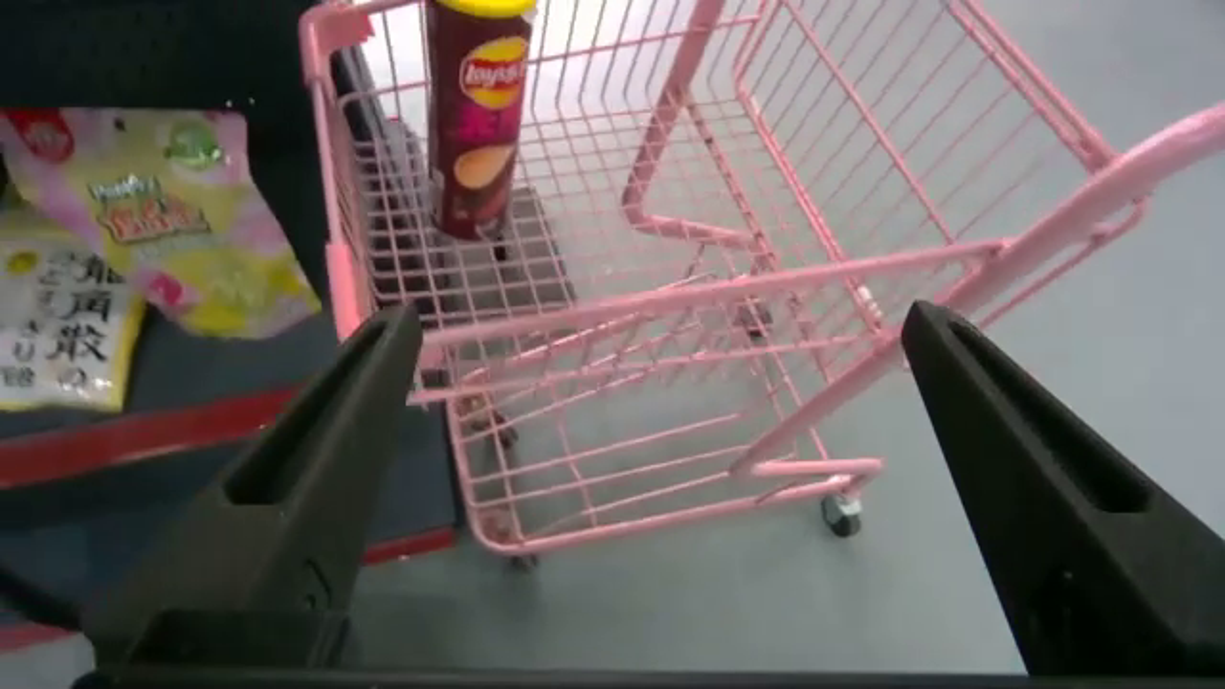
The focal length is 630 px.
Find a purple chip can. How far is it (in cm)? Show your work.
Position in the image: (475, 106)
Opposite edges: (431, 119), (519, 119)
Size in pixels = 519 − 431 = 88 px
Actual size ≈ 5.8 cm
Depth = focal length × actual size / size in pixels = 630 × 5.8 / 88 = 41.5 cm
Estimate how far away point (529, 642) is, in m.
0.937
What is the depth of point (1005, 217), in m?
1.440
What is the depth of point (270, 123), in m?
0.647
